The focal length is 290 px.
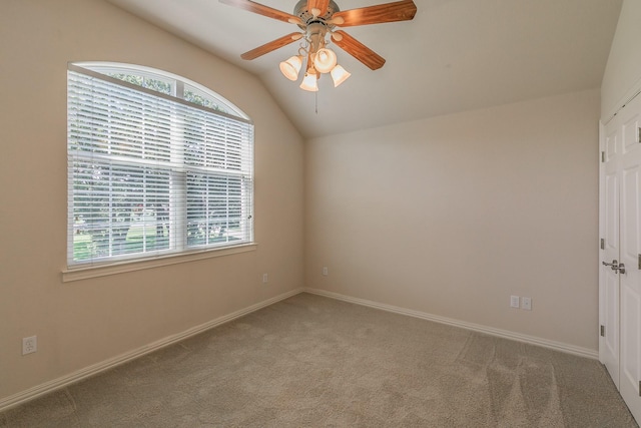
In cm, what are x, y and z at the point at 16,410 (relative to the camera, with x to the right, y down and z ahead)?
(-194, 125, 184)

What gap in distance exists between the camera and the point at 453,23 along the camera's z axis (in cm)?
235

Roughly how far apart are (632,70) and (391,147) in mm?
2106

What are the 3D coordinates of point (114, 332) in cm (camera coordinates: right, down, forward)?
(-169, 97, 238)

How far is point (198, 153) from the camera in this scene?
303 centimetres

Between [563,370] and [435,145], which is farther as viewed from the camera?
[435,145]

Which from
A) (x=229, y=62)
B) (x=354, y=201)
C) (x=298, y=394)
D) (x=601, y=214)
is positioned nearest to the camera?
(x=298, y=394)

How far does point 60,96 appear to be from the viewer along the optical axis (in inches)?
82.0

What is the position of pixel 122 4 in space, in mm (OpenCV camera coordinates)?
(-1597, -1690, 2336)

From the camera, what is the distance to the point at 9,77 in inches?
73.5

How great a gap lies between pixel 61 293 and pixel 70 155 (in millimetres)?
1010

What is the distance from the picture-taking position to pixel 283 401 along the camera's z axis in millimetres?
1955

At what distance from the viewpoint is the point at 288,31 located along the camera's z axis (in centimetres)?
260

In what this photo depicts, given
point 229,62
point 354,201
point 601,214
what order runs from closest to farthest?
point 601,214
point 229,62
point 354,201

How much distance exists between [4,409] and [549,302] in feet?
14.0

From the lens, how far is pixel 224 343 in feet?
9.05

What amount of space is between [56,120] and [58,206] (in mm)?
616

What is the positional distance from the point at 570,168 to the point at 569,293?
113 cm

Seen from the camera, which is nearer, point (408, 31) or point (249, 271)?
point (408, 31)

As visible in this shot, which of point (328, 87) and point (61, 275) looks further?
point (328, 87)

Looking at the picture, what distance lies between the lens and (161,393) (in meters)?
2.02

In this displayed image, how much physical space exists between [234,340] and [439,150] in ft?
9.70

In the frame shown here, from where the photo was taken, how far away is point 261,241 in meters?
3.73
